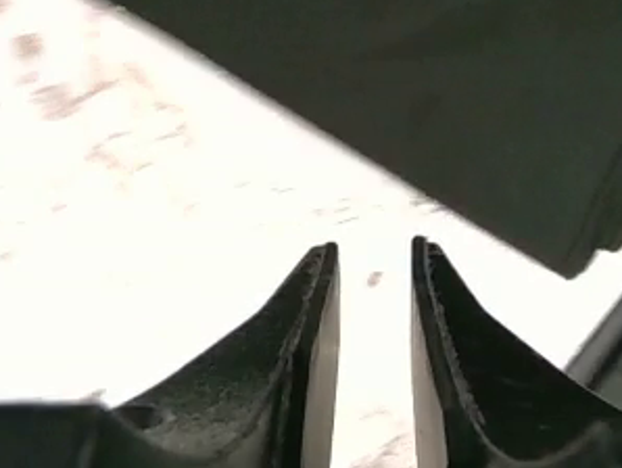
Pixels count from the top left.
How much farther the spot at (x=485, y=291) is than the spot at (x=376, y=199) from the camera: 53 millimetres.
How much farther the spot at (x=284, y=243) is than the spot at (x=145, y=136) from the camera: 43 millimetres.
How much farther the spot at (x=495, y=297) is than the spot at (x=462, y=40) from the camera: 84 millimetres.
The spot at (x=487, y=249) is at a depth of 321 millimetres.
